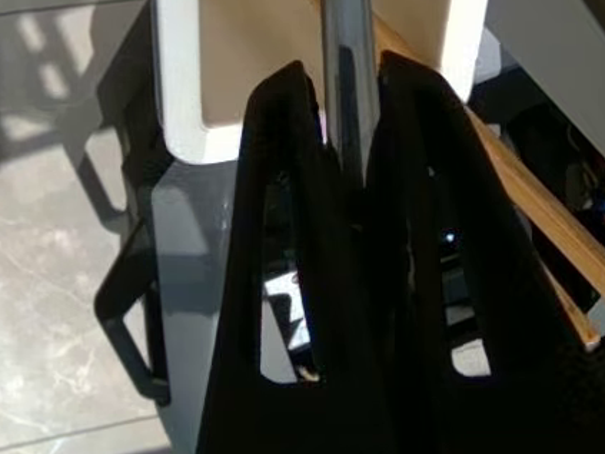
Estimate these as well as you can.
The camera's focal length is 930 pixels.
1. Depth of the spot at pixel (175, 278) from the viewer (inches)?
29.2 inches
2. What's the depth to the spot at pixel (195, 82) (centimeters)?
20.7 centimeters
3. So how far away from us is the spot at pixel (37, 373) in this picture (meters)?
1.134 meters
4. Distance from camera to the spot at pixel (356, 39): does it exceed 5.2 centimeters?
Yes
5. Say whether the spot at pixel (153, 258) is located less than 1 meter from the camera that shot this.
Yes
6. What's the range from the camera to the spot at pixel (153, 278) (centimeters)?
75.0 centimeters
